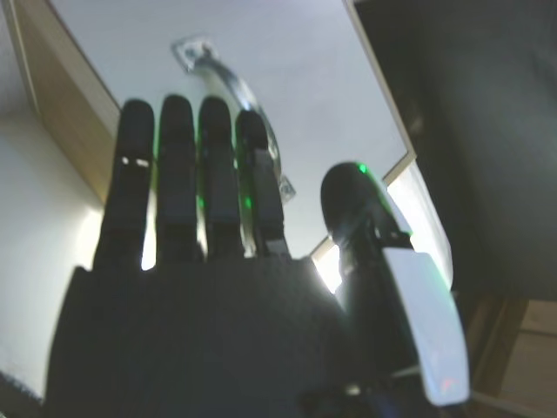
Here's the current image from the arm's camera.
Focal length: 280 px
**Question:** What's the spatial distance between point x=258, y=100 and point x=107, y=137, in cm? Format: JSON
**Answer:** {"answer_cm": 11.6}

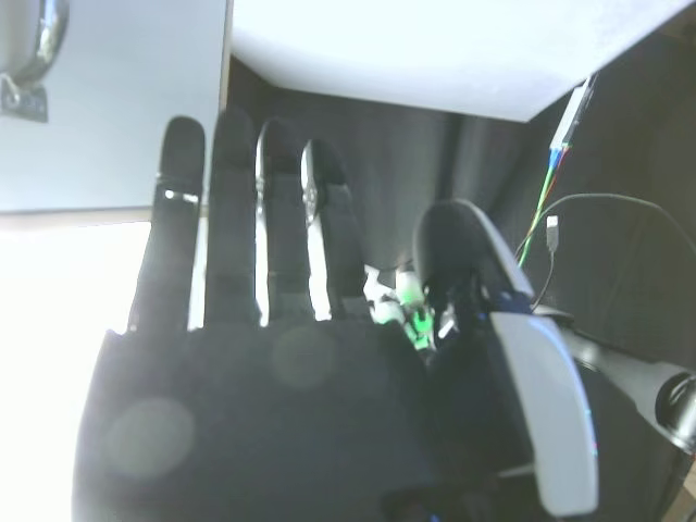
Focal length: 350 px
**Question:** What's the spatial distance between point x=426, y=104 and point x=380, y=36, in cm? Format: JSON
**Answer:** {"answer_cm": 32.7}

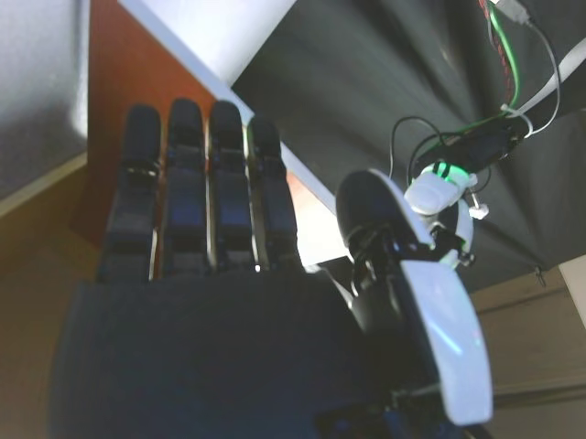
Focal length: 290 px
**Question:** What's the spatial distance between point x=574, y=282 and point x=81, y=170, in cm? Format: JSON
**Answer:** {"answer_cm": 179.1}

